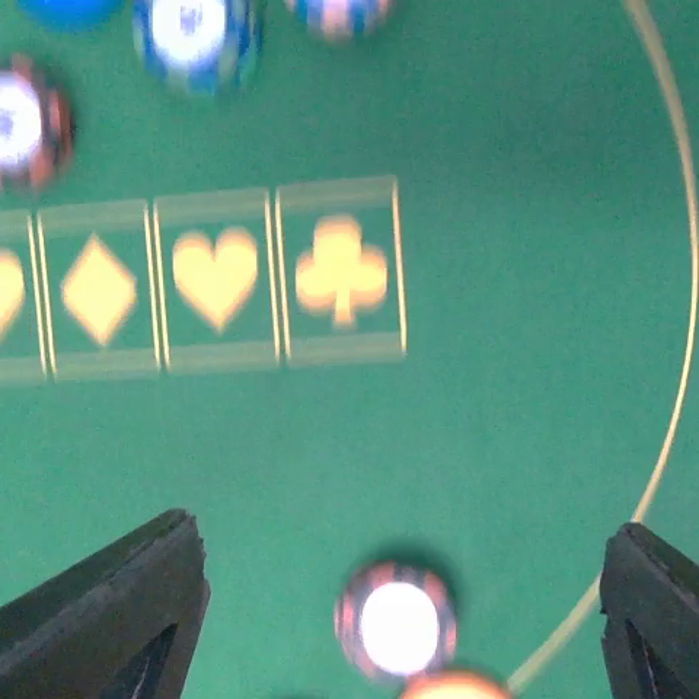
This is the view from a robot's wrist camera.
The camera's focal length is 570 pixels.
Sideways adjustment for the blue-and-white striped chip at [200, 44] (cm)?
left 7.2
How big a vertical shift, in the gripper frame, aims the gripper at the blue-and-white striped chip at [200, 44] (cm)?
up 8.2
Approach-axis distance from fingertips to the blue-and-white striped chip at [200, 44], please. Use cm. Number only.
14.2
